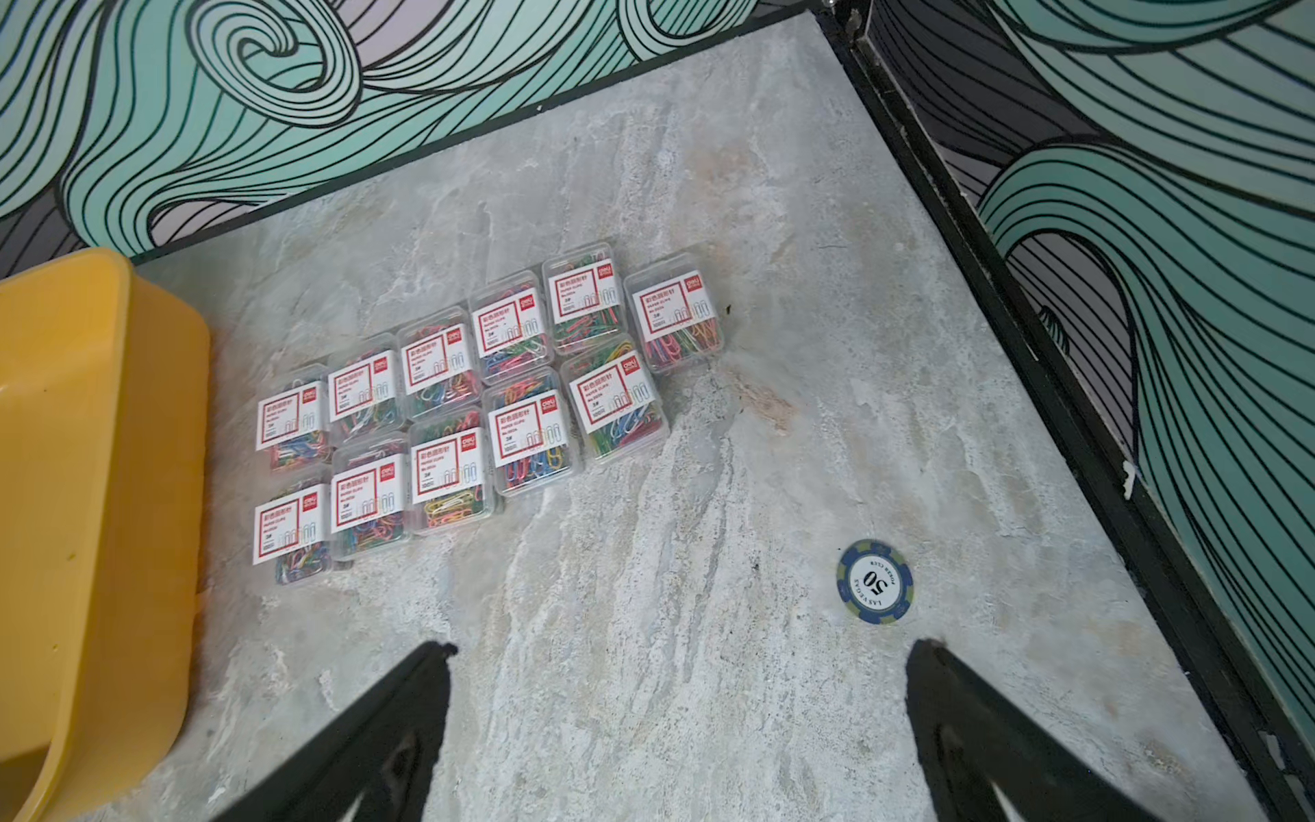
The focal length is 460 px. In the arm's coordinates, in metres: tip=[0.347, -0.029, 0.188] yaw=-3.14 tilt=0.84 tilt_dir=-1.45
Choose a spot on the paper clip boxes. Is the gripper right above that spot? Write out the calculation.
Paper clip boxes: pixel (529, 431)
Spot straight below the gripper: (713, 625)
Gap right in the picture ≈ -0.111 m
Gap up in the picture ≈ 0.103 m
Picture right, in the arm's axes = (cos(yaw), sin(yaw)) = (cos(-3.14), sin(-3.14)) = (-1.000, -0.002)
Picture up, in the arm's axes = (-sin(yaw), cos(yaw)) = (0.002, -1.000)
Move = gap right * picture right + gap up * picture up = -0.111 * (-1.000, -0.002) + 0.103 * (0.002, -1.000) = (0.111, -0.103) m
New position = tip + move = (0.347, -0.029) + (0.111, -0.103) = (0.458, -0.132) m
Distance to move = sqrt(0.111^2 + (-0.103)^2) = 0.151 m
Lined up (within 0.02 m)? 0.151 >= 0.02, so no
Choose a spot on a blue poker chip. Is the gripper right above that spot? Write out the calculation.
Blue poker chip: pixel (874, 583)
Spot straight below the gripper: (713, 625)
Gap right in the picture ≈ 0.090 m
Gap up in the picture ≈ 0.022 m
Picture right, in the arm's axes = (cos(yaw), sin(yaw)) = (cos(-3.14), sin(-3.14)) = (-1.000, -0.002)
Picture up, in the arm's axes = (-sin(yaw), cos(yaw)) = (0.002, -1.000)
Move = gap right * picture right + gap up * picture up = 0.090 * (-1.000, -0.002) + 0.022 * (0.002, -1.000) = (-0.090, -0.022) m
New position = tip + move = (0.347, -0.029) + (-0.090, -0.022) = (0.257, -0.051) m
Distance to move = sqrt((-0.090)^2 + (-0.022)^2) = 0.093 m
Lined up (within 0.02 m)? 0.093 >= 0.02, so no
